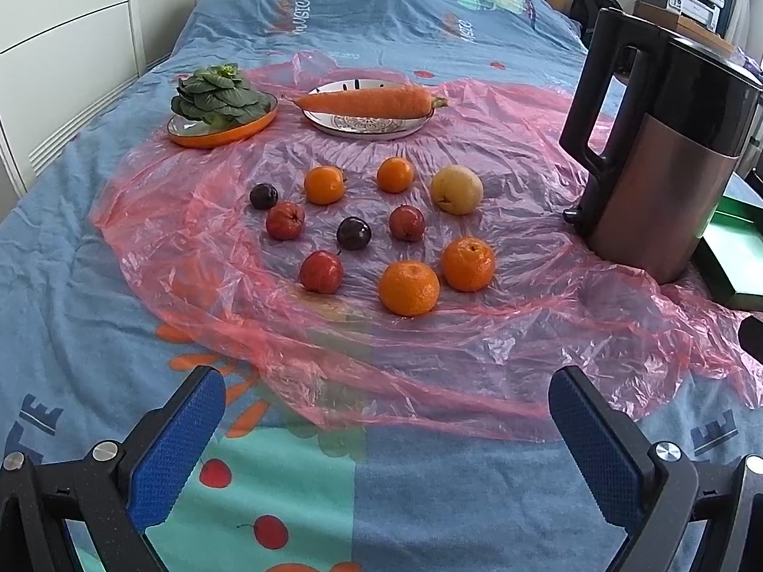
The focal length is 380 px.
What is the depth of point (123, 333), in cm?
24.5
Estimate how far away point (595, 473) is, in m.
0.073
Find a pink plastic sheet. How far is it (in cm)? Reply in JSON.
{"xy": [184, 237], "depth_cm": 30.5}
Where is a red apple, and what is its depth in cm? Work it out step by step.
Location: (321, 272)
Edge pixels: (301, 266), (342, 277)
Apparent size = √((342 - 301)² + (277 - 266)²) = 42 px
Real size ≈ 3.3 cm
Depth = focal length × real size / apparent size = 380 × 3.3 / 42 = 29.9 cm
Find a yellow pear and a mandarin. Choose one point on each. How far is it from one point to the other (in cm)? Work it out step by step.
Yellow pear: at (457, 189), depth ≈ 35.9 cm
Mandarin: at (409, 288), depth ≈ 27.8 cm
Offset across the image ≈ 10.3 cm
Depth offset = 35.9 - 27.8 = 8.1 cm
Straight-line distance = √(offset across the image² + depth offset²) = √(10.3² + 8.1²) = 13.1 cm
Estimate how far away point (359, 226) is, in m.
0.329
